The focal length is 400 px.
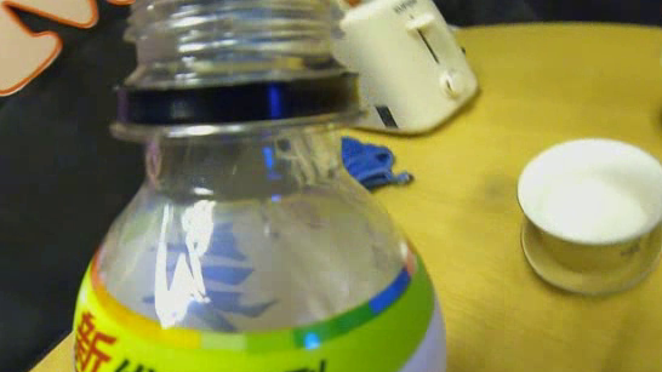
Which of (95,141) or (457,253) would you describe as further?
(95,141)

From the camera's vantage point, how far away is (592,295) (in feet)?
0.526

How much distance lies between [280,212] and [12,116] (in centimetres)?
65.9

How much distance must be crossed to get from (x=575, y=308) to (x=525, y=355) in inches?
1.59

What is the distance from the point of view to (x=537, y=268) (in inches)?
7.61

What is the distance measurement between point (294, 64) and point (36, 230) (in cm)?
69.7

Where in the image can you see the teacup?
(595, 212)

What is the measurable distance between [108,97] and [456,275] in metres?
0.591

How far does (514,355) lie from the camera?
164mm

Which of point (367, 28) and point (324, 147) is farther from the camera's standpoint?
point (367, 28)

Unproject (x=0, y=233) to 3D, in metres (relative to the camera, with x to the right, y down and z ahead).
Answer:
(-0.574, 0.075, 0.495)

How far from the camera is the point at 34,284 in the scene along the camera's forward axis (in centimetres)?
54.6

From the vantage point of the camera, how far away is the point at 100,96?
541 millimetres

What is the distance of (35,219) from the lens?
53.0 cm

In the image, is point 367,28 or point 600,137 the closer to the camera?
point 600,137

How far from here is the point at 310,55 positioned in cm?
6.6

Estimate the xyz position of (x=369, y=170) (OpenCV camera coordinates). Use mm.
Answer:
(38, -18, 384)

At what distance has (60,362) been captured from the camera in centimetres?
36.9
